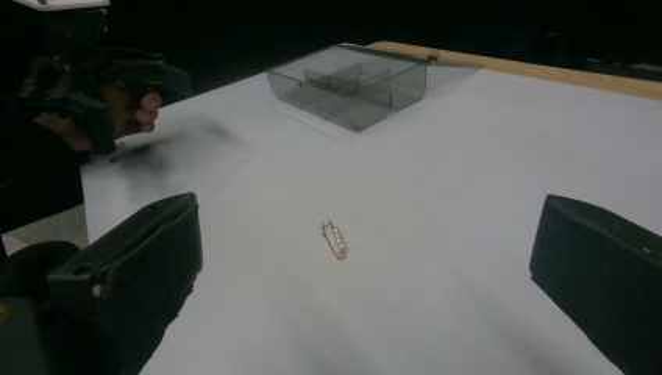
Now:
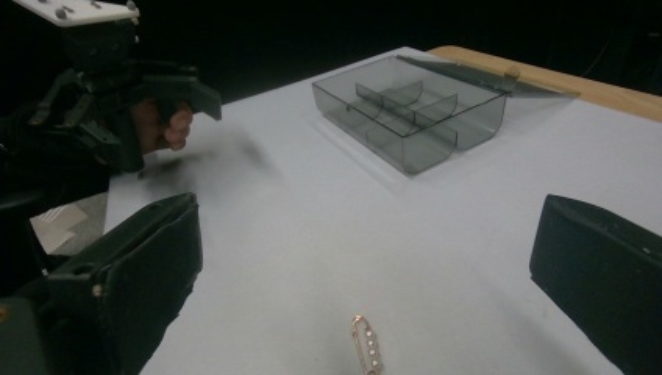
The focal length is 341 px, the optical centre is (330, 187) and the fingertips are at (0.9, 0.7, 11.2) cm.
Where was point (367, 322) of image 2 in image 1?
[332, 224]
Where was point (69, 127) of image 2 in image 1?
[57, 98]
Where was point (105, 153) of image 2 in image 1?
[92, 118]
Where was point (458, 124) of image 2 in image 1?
[390, 86]
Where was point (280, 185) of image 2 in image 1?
[247, 151]
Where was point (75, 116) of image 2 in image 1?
[60, 90]
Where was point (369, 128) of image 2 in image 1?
[319, 97]
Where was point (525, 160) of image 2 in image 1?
[445, 112]
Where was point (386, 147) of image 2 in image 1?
[335, 114]
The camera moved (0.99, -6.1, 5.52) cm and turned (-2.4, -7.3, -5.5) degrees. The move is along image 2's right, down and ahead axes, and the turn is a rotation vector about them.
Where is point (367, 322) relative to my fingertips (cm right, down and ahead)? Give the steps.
In image 1: (332, 224)
Lens distortion: small
With the camera's turn undone = (332, 224) rotated by (2.4, 7.3, 5.5) degrees = (373, 212)
Disparity in y = 212 − 322 = -110 px
Pixels from centre = 212 − 187 = 25 px
Depth = (focal length × move down − pixels from centre × move ahead) / disparity = (341 × (-6.1) − 25 × 5.52) / (-110) = (-2080.1 − 138) / (-110) = -2218.1 / (-110) = 20.2 cm
Right of the camera = (x − centre x) × depth / focal length = (367 − 330) × 20.2 / 341 = 2.2 cm
Down from the camera = (y − centre y) × depth / focal length = (322 − 187) × 20.2 / 341 = 8.0 cm
From the fingertips = (right, down, depth) − fingertips = (2.2, 8.0, 20.2) − (0.9, 0.7, 11.2) = (1.3, 7.3, 9.0) cm
Would closing now pinch that exact spot? no
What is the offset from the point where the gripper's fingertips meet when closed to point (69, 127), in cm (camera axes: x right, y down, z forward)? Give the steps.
In image 1: (57, 98)
Lens distortion: small
With the camera's turn undone = (57, 98) rotated by (2.4, 7.3, 5.5) degrees = (128, 69)
Disparity in x = 128 − 69 = 59 px
Pixels from centre = 128 − 330 = -202 px
Depth = (focal length × move right − pixels from centre × move ahead) / disparity = (341 × 0.99 − (-202) × 5.52) / 59 = (337.59 − (-1115.04)) / 59 = 1452.63 / 59 = 24.6 cm
Right of the camera ≈ -19.0 cm
Down from the camera ≈ -4.4 cm
From the fingertips = (right, down, depth) − fingertips = (-19.0, -4.4, 24.6) − (0.9, 0.7, 11.2) = (-19.9, -5.1, 13.4) cm
Would closing now pinch that exact spot? no
